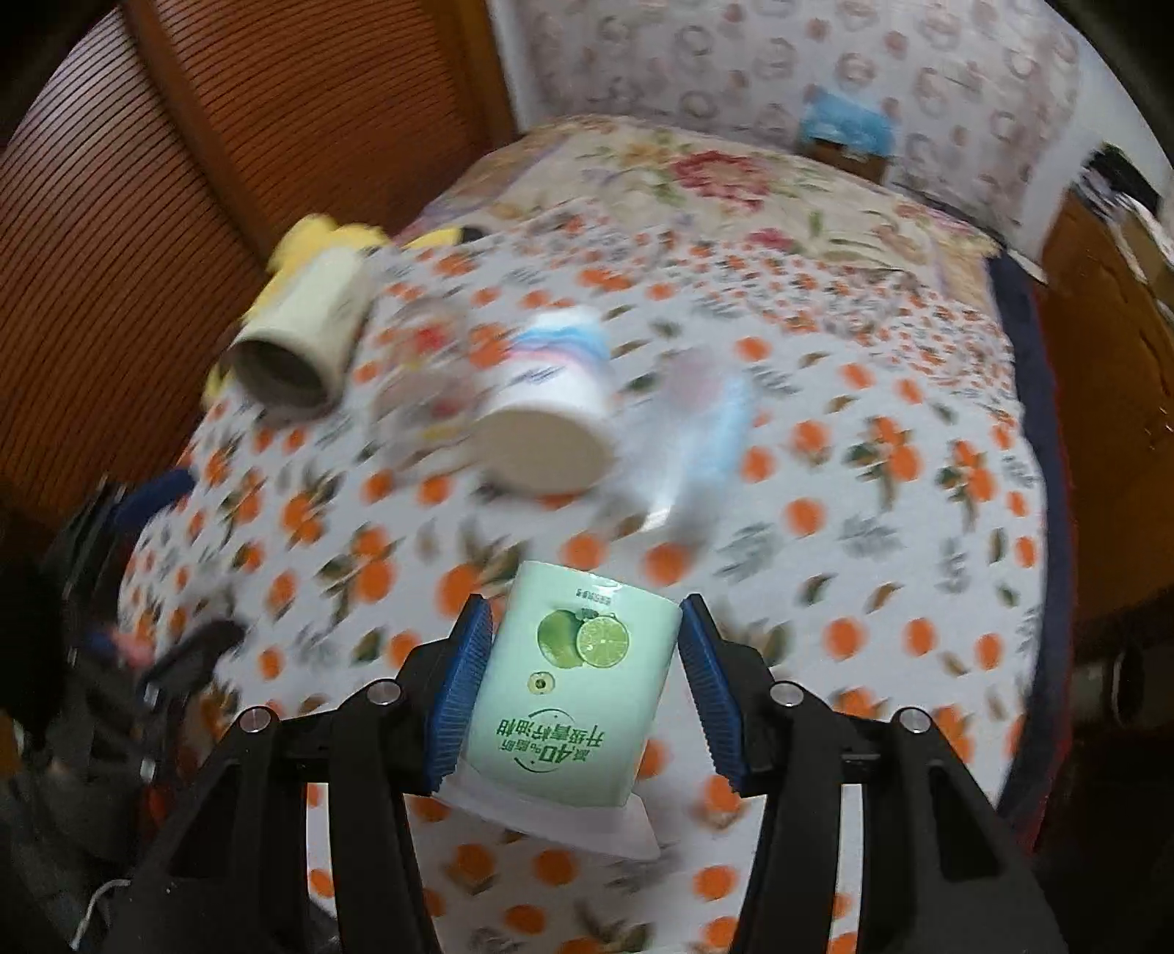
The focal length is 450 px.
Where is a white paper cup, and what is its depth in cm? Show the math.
Position in the image: (544, 425)
Edge pixels: (485, 403), (611, 398)
Apparent span = sqrt((611 - 485)^2 + (403 - 398)^2) = 126 px
True span: about 5.8 cm
Depth = focal length * true span / apparent span = 450 * 5.8 / 126 = 20.7 cm
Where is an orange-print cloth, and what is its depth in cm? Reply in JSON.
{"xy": [874, 555], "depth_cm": 20.7}
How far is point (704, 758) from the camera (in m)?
0.179
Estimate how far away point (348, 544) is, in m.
0.248
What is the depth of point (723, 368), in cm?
20.4
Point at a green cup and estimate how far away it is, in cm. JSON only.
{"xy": [577, 671], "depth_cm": 9.5}
